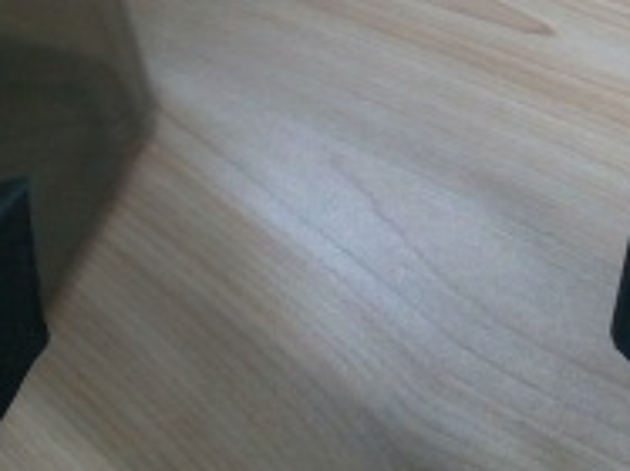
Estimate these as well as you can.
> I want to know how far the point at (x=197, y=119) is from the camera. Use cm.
18.1 cm
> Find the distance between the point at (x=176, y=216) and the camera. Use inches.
6.6 in
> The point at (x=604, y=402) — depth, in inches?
5.5 in
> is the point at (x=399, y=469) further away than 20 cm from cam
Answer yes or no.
no
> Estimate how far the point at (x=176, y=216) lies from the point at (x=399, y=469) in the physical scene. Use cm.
7.3 cm
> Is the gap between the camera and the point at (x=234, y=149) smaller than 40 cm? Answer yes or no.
yes
